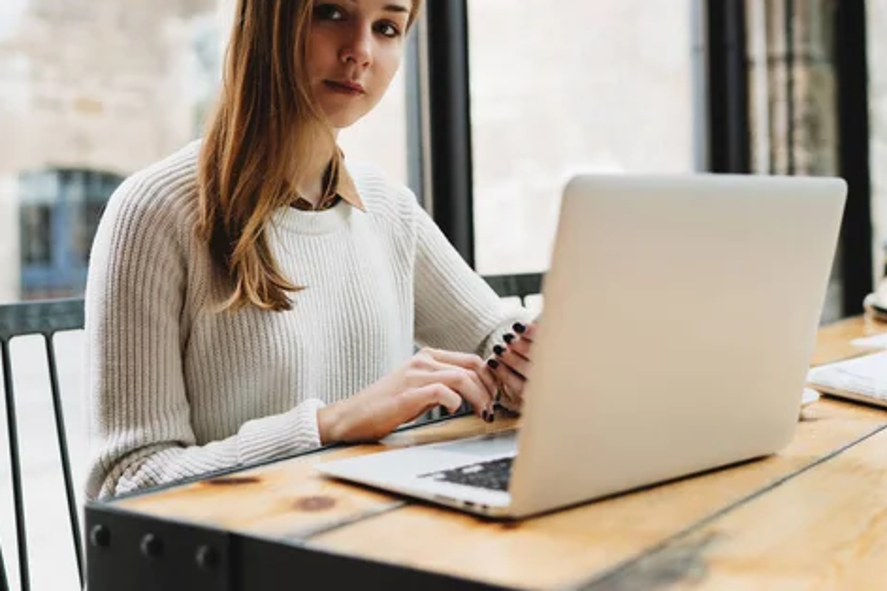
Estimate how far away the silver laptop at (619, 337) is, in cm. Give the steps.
Endpoints: (322, 472), (843, 182)
Real size ≈ 44.1 cm
Size in pixels = √((843 - 322)² + (472 - 182)²) = 596 px
Focal length ≈ 1100 px
Distance from the camera = focal length × real size / size in pixels = 1100 × 44.1 / 596 = 81.4 cm
